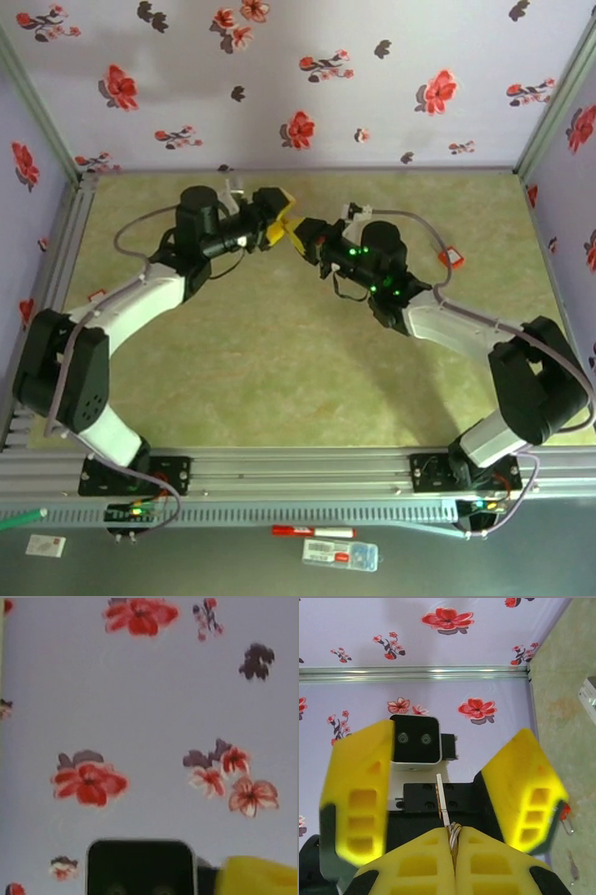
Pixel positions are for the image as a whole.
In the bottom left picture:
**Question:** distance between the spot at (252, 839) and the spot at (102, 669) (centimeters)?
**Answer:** 33.7cm.

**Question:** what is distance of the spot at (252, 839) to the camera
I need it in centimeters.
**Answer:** 72.4cm.

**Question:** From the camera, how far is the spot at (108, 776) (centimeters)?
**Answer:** 73.7cm.

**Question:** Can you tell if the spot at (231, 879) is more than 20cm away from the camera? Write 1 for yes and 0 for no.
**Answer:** 0

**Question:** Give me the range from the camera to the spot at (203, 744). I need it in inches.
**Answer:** 28.8in.

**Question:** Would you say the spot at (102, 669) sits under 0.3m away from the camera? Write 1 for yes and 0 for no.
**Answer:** 0

